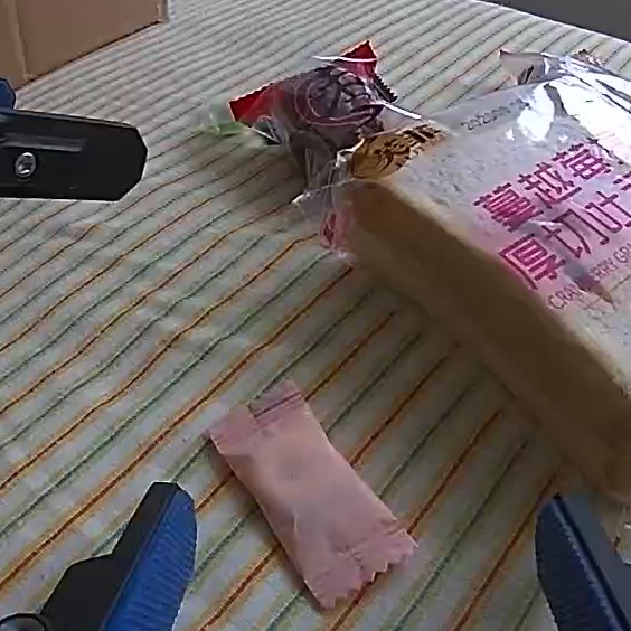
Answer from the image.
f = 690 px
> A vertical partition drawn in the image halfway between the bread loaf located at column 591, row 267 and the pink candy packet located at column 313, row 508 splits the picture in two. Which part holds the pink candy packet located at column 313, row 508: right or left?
left
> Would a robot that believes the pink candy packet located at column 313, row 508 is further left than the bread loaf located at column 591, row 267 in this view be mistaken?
no
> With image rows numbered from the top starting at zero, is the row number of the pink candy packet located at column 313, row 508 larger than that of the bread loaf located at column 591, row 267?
yes
